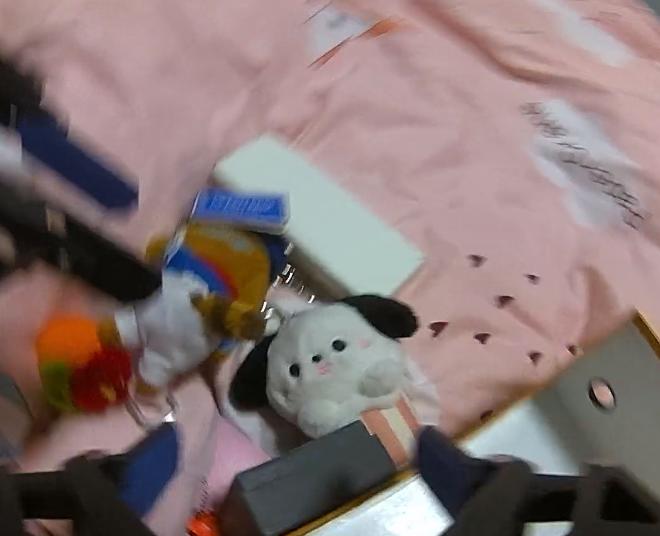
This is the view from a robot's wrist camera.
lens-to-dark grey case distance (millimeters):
180
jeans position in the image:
not visible
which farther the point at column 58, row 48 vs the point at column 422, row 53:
point at column 422, row 53
